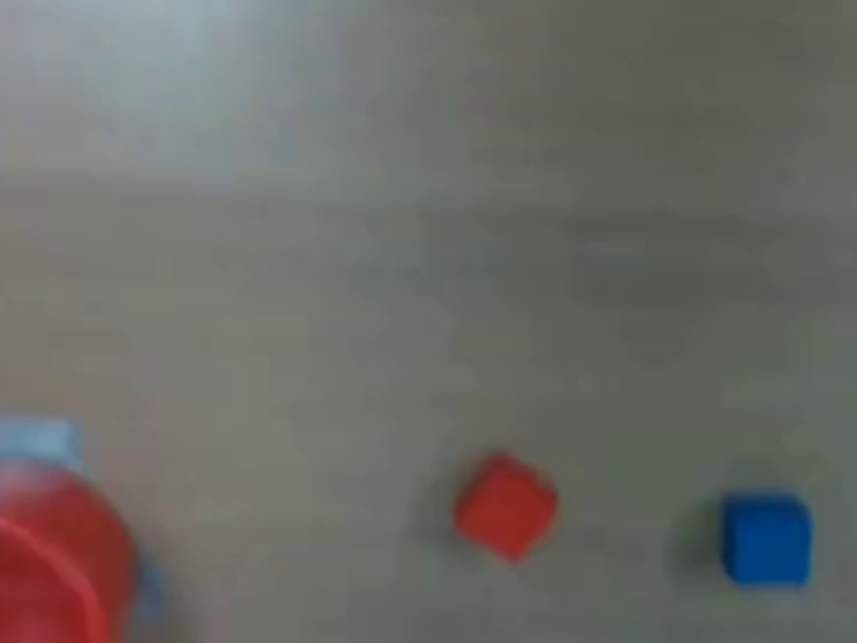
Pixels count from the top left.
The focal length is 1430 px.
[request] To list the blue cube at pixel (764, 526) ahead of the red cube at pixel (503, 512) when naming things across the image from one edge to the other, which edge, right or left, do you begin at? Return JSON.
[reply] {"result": "right"}
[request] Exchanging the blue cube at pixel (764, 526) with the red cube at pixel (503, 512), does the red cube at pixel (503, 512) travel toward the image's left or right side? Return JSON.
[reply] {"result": "right"}
